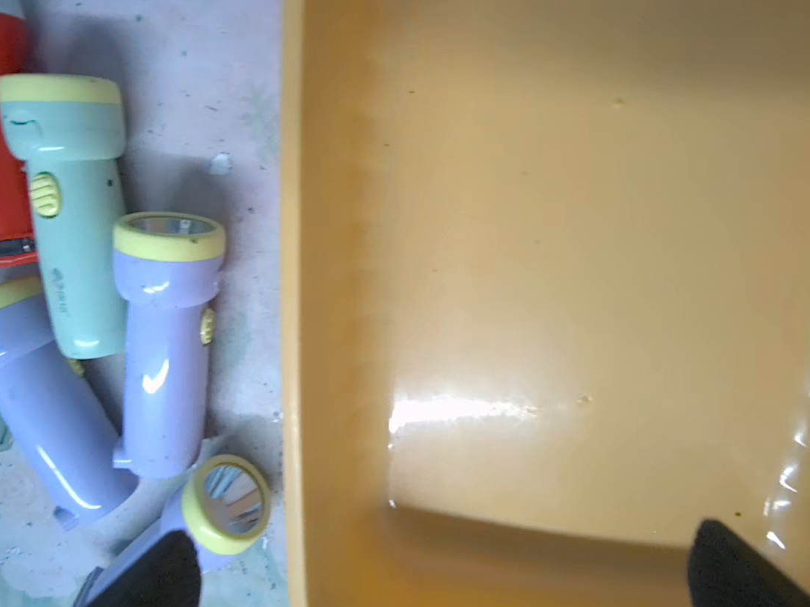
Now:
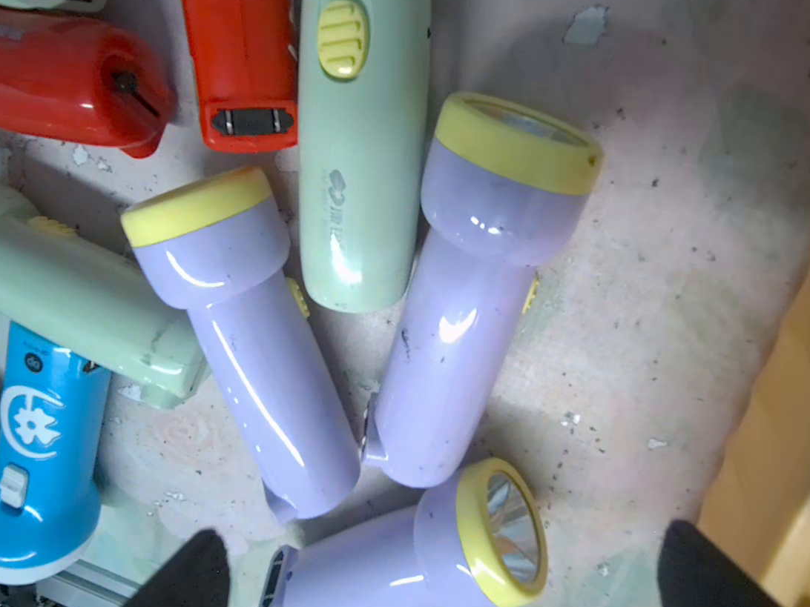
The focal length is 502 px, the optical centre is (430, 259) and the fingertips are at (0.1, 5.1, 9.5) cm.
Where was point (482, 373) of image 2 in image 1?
[184, 385]
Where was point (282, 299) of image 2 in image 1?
[56, 363]
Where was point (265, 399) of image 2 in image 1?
[40, 431]
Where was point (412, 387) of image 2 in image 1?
[137, 404]
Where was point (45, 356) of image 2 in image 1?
out of view
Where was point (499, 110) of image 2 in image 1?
[163, 220]
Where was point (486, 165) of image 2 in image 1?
[140, 255]
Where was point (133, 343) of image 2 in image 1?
out of view
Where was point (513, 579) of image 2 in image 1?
[227, 532]
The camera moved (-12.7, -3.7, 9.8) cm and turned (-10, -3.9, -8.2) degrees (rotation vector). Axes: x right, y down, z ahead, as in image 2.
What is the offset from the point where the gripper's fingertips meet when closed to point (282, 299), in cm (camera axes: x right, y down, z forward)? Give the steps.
Match in image 1: (56, 363)
Lens distortion: small
Without the rotation = (56, 363) rotated by (10, 3.9, 8.2) degrees = (106, 223)
Parallax in x = 106 - 282 = -176 px
Pixels from centre = 106 - 430 = -324 px
Depth = (focal length × move right - pixels from centre × move ahead) / parallax = (502 × (-12.7) - (-324) × 9.8) / (-176) = (-6375.4 - (-3175.2)) / (-176) = -3200.2 / (-176) = 18.2 cm
Right of the camera = (x - centre x) × depth / focal length = (282 - 430) × 18.2 / 502 = -5.4 cm
Down from the camera = (y - centre y) × depth / focal length = (299 - 259) × 18.2 / 502 = 1.5 cm
Offset = (right, down, depth) - fingertips = (-5.4, 1.5, 18.2) - (0.1, 5.1, 9.5) = (-5.5, -3.6, 8.7) cm
Between the fingers? no
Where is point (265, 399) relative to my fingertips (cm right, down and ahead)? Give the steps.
Match in image 1: (40, 431)
Lens distortion: small
Without the rotation = (40, 431) rotated by (10, 3.9, 8.2) degrees = (91, 283)
Parallax in x = 91 - 265 = -174 px
Pixels from centre = 91 - 430 = -339 px
Depth = (focal length × move right - pixels from centre × move ahead) / parallax = (502 × (-12.7) - (-339) × 9.8) / (-174) = (-6375.4 - (-3322.2)) / (-174) = -3053.2 / (-174) = 17.5 cm
Right of the camera ≈ -5.8 cm
Down from the camera ≈ 4.6 cm
Offset = (right, down, depth) - fingertips = (-5.8, 4.6, 17.5) - (0.1, 5.1, 9.5) = (-5.9, -0.5, 8.0) cm
Between the fingers? no
